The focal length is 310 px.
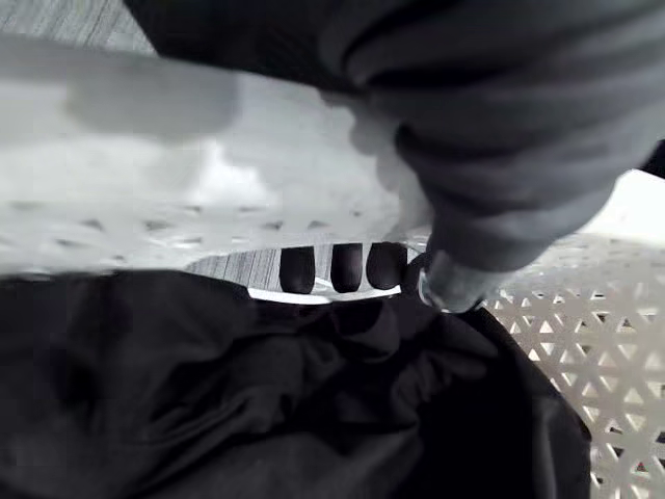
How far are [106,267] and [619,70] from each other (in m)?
0.107

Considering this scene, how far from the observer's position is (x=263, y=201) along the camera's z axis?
0.198 feet

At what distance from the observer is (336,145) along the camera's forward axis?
59 mm

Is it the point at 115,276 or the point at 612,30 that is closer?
the point at 612,30

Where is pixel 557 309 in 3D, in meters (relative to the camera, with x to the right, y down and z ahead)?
(0.129, 0.029, 0.188)

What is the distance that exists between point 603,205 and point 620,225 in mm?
38

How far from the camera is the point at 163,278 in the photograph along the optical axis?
9.3 centimetres

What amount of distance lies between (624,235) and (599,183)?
5.8 centimetres

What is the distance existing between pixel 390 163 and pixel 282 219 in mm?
26

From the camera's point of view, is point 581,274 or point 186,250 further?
point 581,274

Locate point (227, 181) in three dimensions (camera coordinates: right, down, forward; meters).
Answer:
(-0.020, -0.014, 0.056)

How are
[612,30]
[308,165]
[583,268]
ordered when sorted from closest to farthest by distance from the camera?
1. [612,30]
2. [308,165]
3. [583,268]

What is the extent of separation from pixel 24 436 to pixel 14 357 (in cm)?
1.8

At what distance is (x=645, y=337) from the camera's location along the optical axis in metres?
0.154

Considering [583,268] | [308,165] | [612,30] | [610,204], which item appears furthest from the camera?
[583,268]

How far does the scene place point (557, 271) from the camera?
148mm

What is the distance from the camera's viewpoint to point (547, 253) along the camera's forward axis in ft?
0.369

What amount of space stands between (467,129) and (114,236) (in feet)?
0.227

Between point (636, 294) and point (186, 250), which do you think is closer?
point (186, 250)

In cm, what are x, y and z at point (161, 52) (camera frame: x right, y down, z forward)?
(-3.8, -4.4, 6.7)

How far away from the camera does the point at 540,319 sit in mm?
194

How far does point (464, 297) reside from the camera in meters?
0.087

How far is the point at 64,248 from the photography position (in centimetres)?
6.7
